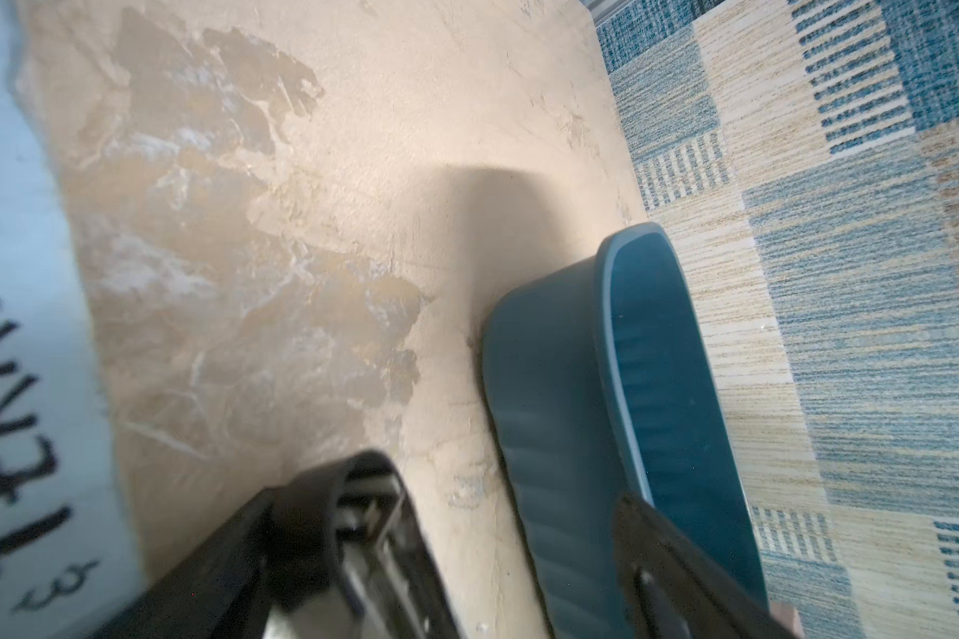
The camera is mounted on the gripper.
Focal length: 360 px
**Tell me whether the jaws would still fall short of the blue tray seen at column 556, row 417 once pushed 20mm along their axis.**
Yes

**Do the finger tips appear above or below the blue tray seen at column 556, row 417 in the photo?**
Below

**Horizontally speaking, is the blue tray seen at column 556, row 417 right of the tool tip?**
Yes

